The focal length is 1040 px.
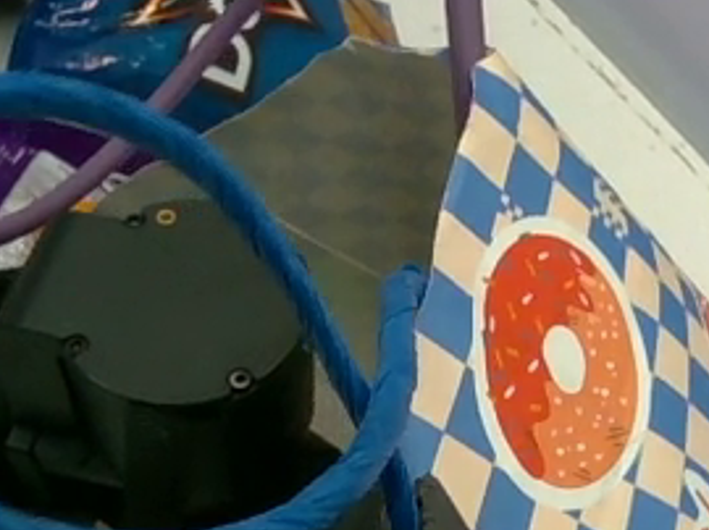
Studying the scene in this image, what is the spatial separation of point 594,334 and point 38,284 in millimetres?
123

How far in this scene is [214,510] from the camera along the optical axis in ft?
0.822

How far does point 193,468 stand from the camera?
0.760 feet

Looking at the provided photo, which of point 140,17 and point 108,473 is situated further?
point 140,17

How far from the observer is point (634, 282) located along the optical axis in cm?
20.7

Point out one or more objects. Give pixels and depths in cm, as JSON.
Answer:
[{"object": "paper bag", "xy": [602, 402], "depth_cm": 18.4}]

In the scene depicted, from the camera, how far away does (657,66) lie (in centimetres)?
68.1

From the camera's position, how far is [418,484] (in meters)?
0.137

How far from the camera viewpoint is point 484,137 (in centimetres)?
18.1

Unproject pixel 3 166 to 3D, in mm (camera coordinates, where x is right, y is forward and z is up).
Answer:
(-143, 435, 39)

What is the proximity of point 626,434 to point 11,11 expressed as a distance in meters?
0.461

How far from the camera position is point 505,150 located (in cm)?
18.4

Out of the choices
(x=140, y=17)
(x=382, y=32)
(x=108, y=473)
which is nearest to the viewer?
(x=108, y=473)

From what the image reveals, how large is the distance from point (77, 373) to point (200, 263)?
0.036 meters

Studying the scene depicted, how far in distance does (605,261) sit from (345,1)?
35.2 cm

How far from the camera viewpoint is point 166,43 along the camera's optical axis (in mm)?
443

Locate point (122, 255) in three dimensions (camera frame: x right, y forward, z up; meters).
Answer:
(-0.052, 0.235, 0.002)
